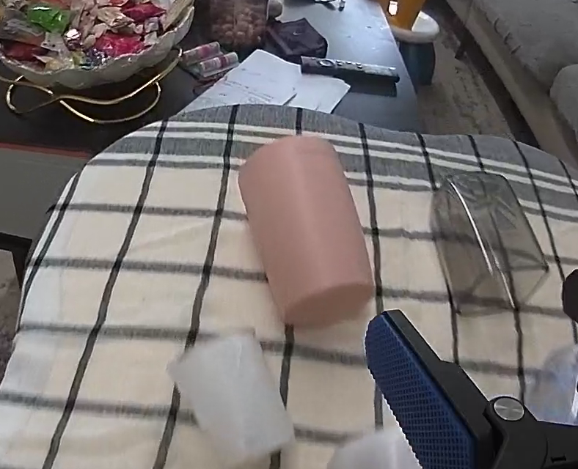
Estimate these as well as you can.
1. In this image, is point (64, 102) over 1.2 m away from the camera? (yes/no)
No.
2. How much is the distance from point (146, 47) to point (359, 1)?
0.61 m.
3. Please report the distance between the lens and point (468, 344).
0.30 m.
4. Point (146, 47) is it farther from camera than point (246, 322)? (yes/no)
Yes.
5. What is the depth value of point (359, 1)?
0.92 m.
6. Could you estimate how far point (138, 373) is from the camera?
0.25 m.
7. how far point (468, 344) from point (310, 399)
0.12 m.
